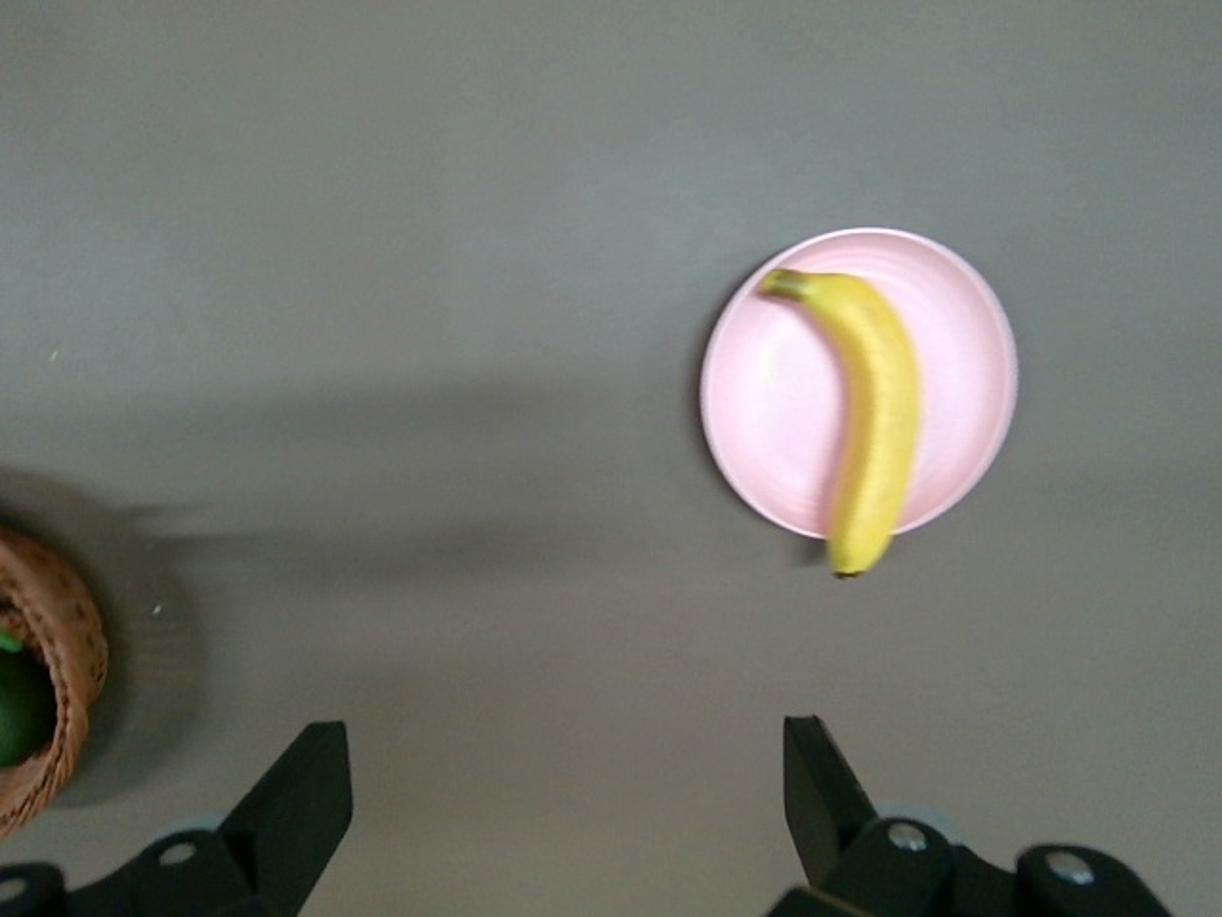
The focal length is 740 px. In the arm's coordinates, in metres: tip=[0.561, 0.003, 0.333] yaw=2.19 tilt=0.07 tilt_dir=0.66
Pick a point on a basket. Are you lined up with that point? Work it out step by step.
Basket: pixel (48, 610)
Going straight down, the gripper lands at: (592, 457)
Offset right in the image ≈ -0.322 m
Offset up in the image ≈ -0.075 m
Image right, in the arm's axes = (cos(yaw), sin(yaw)) = (cos(2.19), sin(2.19)) = (-0.580, 0.814)
Image up, in the arm's axes = (-sin(yaw), cos(yaw)) = (-0.814, -0.580)
Move = offset right · image right + offset up · image up = -0.322 · (-0.580, 0.814) + (-0.075) · (-0.814, -0.580) = (0.248, -0.219) m
Target = tip + move = (0.561, 0.003) + (0.248, -0.219) = (0.809, -0.216) m
Distance to move = √(0.248² + (-0.219)²) = 0.331 m
Lined up (within 0.02 m)? 0.331 ≥ 0.02, so no
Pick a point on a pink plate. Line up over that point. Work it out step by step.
Pink plate: pixel (770, 383)
Going straight down, the gripper lands at: (592, 457)
Offset right in the image ≈ 0.117 m
Offset up in the image ≈ 0.048 m
Image right, in the arm's axes = (cos(yaw), sin(yaw)) = (cos(2.19), sin(2.19)) = (-0.580, 0.814)
Image up, in the arm's axes = (-sin(yaw), cos(yaw)) = (-0.814, -0.580)
Move = offset right · image right + offset up · image up = 0.117 · (-0.580, 0.814) + 0.048 · (-0.814, -0.580) = (-0.107, 0.067) m
Target = tip + move = (0.561, 0.003) + (-0.107, 0.067) = (0.454, 0.070) m
Distance to move = √((-0.107)² + 0.067²) = 0.126 m
Lined up before the move (within 0.02 m)? 0.126 ≥ 0.02, so no
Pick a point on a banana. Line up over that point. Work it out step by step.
Banana: pixel (867, 335)
Going straight down, the gripper lands at: (592, 457)
Offset right in the image ≈ 0.166 m
Offset up in the image ≈ 0.079 m
Image right, in the arm's axes = (cos(yaw), sin(yaw)) = (cos(2.19), sin(2.19)) = (-0.580, 0.814)
Image up, in the arm's axes = (-sin(yaw), cos(yaw)) = (-0.814, -0.580)
Move = offset right · image right + offset up · image up = 0.166 · (-0.580, 0.814) + 0.079 · (-0.814, -0.580) = (-0.161, 0.089) m
Target = tip + move = (0.561, 0.003) + (-0.161, 0.089) = (0.400, 0.092) m
Distance to move = √((-0.161)² + 0.089²) = 0.184 m
Lined up before the move (within 0.02 m)? 0.184 ≥ 0.02, so no
